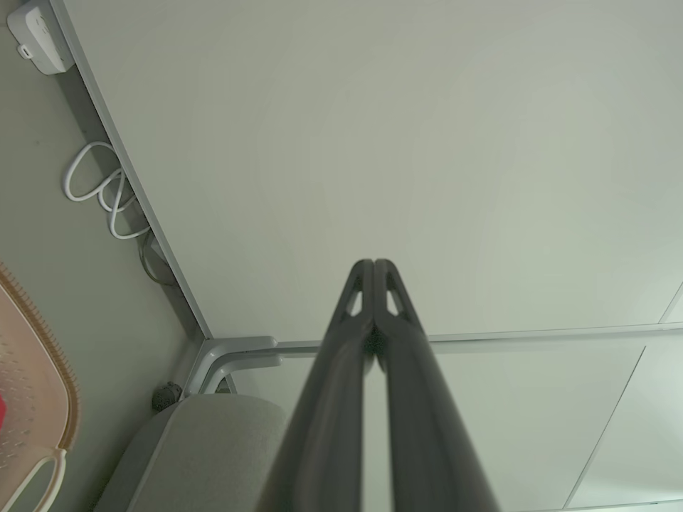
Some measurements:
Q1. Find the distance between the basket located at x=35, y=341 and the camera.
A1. about 407 millimetres

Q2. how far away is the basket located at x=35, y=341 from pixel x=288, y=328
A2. about 543 millimetres

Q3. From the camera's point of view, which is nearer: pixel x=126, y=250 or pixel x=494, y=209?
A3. pixel x=494, y=209

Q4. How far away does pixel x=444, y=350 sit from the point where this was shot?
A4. about 910 millimetres

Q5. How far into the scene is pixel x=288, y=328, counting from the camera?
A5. about 903 millimetres

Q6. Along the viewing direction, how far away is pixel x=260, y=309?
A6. about 868 millimetres

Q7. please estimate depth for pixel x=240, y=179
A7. about 665 millimetres

